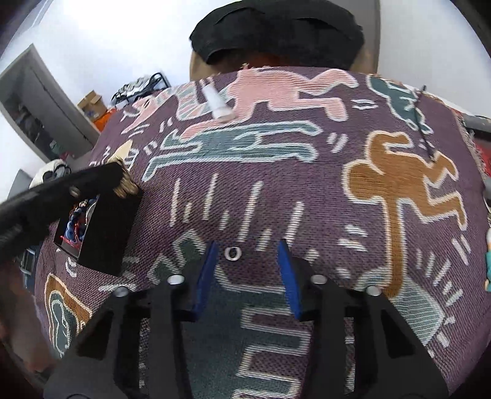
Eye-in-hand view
the surface at [251, 44] distance from viewpoint ... 35.6 cm
depth reading for the surface at [404, 219] ... 12.9 cm
depth of the surface at [260, 44] ... 36.2 cm
